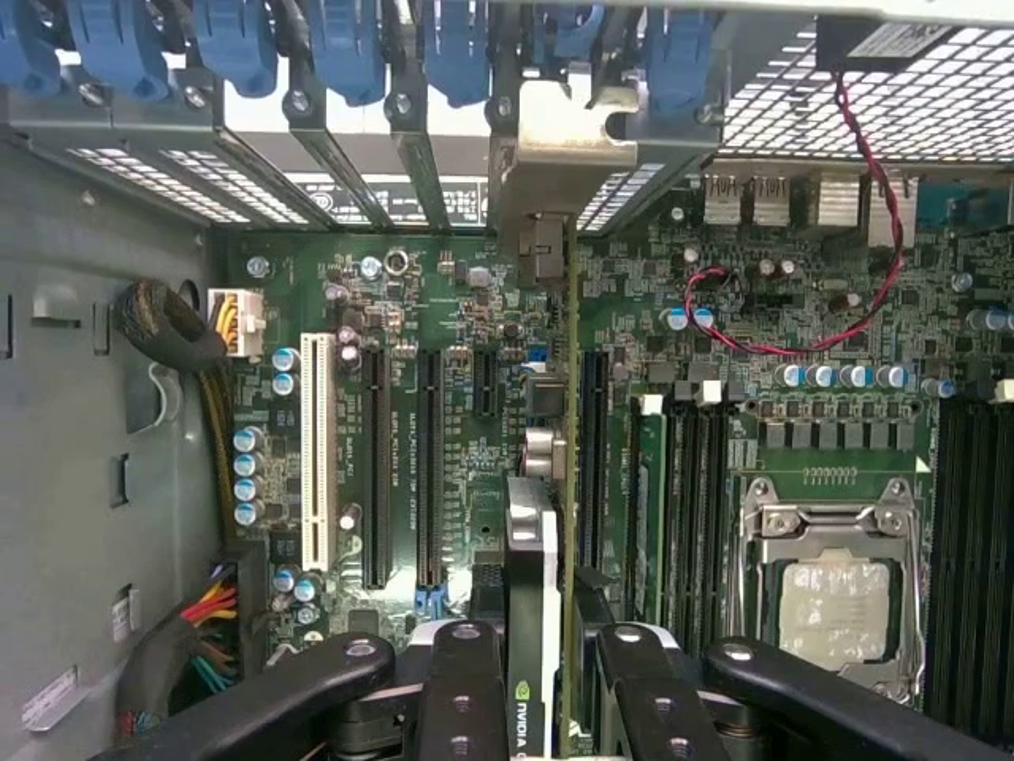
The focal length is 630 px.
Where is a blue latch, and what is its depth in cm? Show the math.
Location: (461, 48)
Edge pixels: (424, 54), (486, 52)
Size in pixels = √((486 − 424)² + (54 − 52)²) = 62 px
Actual size ≈ 1.1 cm
Distance = focal length × actual size / size in pixels = 630 × 1.1 / 62 = 11.2 cm
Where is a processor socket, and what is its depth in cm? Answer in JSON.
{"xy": [832, 595], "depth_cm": 24.0}
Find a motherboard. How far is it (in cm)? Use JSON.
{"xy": [477, 317], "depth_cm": 23.6}
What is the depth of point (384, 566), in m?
0.237
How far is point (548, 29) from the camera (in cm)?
11.8
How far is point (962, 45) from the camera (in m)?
0.125
